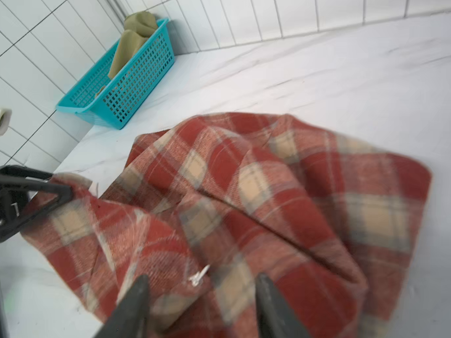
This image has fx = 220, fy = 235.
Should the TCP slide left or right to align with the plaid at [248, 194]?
right
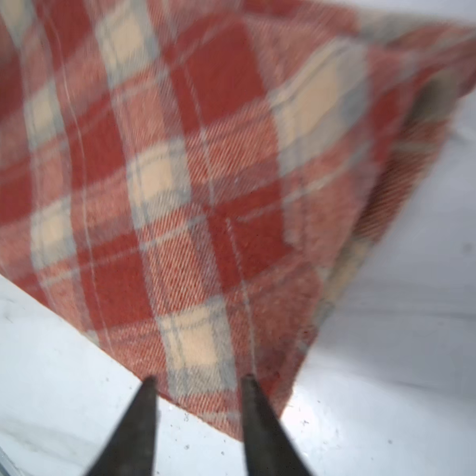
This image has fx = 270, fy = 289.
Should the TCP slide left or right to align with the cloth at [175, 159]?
left
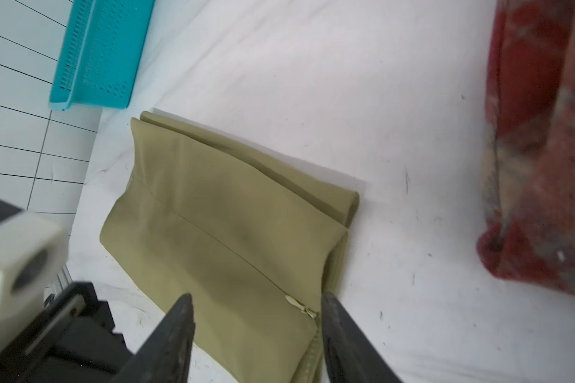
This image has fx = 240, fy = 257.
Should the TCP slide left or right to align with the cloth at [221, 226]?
left
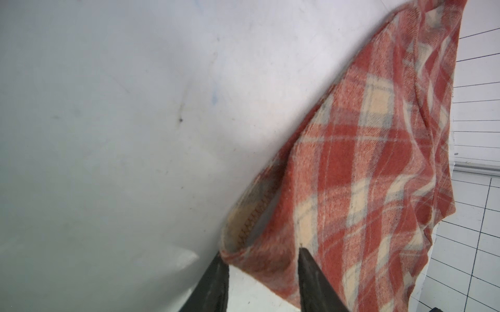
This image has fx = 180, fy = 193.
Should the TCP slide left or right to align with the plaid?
right
